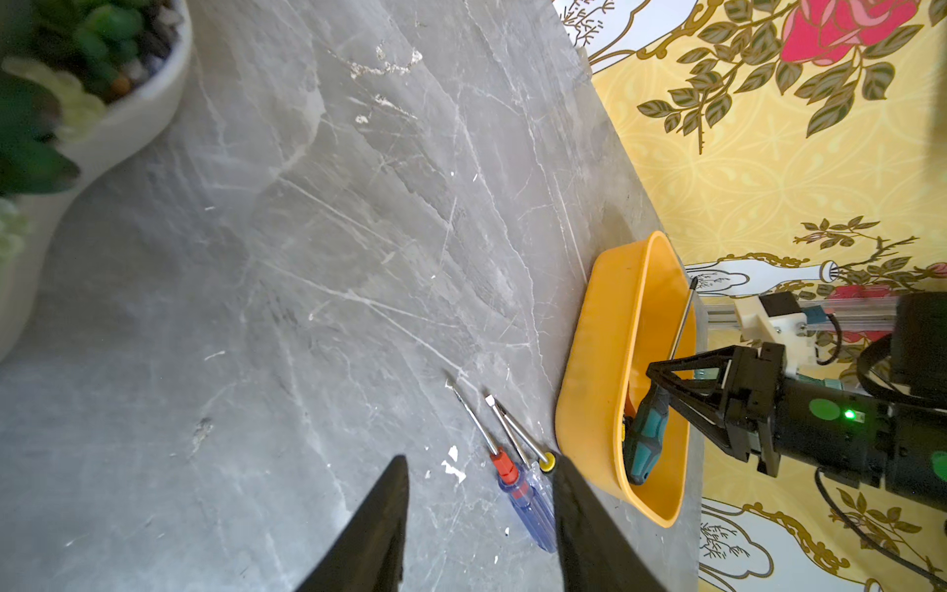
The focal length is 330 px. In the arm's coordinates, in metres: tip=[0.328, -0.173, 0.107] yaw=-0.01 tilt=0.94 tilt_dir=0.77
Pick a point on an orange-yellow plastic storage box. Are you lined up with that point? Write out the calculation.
Orange-yellow plastic storage box: pixel (590, 390)
Going straight down, the gripper lands at: (334, 414)
Error right in the image: about 0.195 m
Error up in the image: about -0.005 m, ignoring height (the point only appears above the landing spot because of the viewpoint)
Image right, in the arm's axes = (cos(yaw), sin(yaw)) = (cos(-0.01), sin(-0.01)) = (1.000, -0.010)
Image up, in the arm's axes = (-sin(yaw), cos(yaw)) = (0.010, 1.000)
Move = error right * image right + error up * image up = 0.195 * (1.000, -0.010) + (-0.005) * (0.010, 1.000) = (0.195, -0.007) m
New position = tip + move = (0.328, -0.173) + (0.195, -0.007) = (0.523, -0.180) m
Length of the move = sqrt(0.195^2 + (-0.007)^2) = 0.195 m
Lined up (within 0.02 m)? 0.195 >= 0.02, so no
